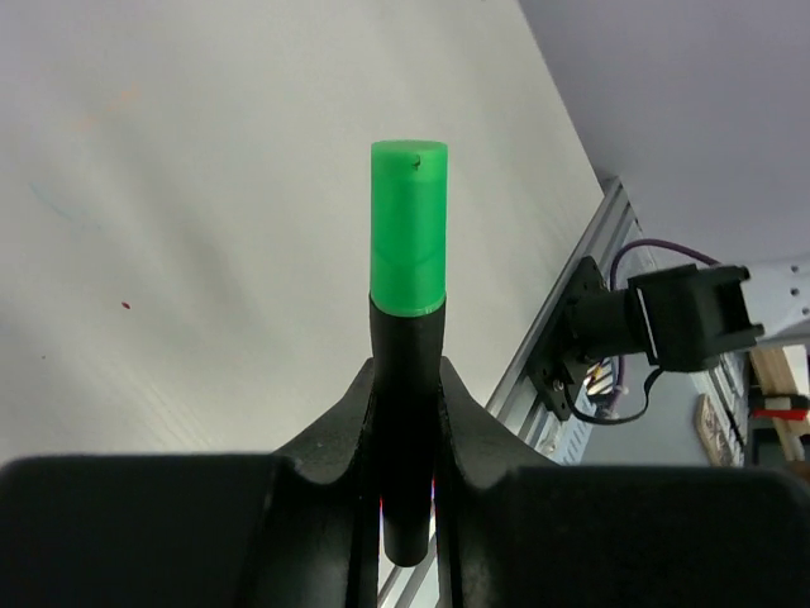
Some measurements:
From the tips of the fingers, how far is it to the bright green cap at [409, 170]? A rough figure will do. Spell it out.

seven centimetres

